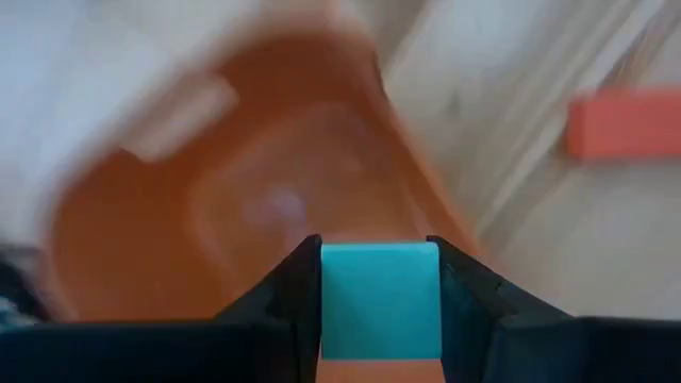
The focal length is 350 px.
- How far does the camera sit from the surface at (102, 21)? Use mm. Reply in plain English.
- Looks like 187 mm.
- Pick the farther one: the surface at (652, 143) or the teal block seen at (380, 298). Reply in plain English.
- The surface at (652, 143) is farther.
- Quick one: depth of the surface at (452, 56)? Use mm. Reply in plain English.
- 169 mm from the camera.
- Along the viewing direction, how far away is the surface at (105, 139)? Use mm. Reply in plain English.
- I'd estimate 198 mm.
- What's the distance from my viewpoint to the surface at (277, 90)? Use mm. Reply in plain English.
- 182 mm.
- So how far away from us is the surface at (443, 133) in this picture? Use mm. Reply in plain English.
- Somewhere near 176 mm.
- Compute the depth of the surface at (590, 83) in camera coordinates. Use mm. Reply in plain English.
- I'd estimate 164 mm.
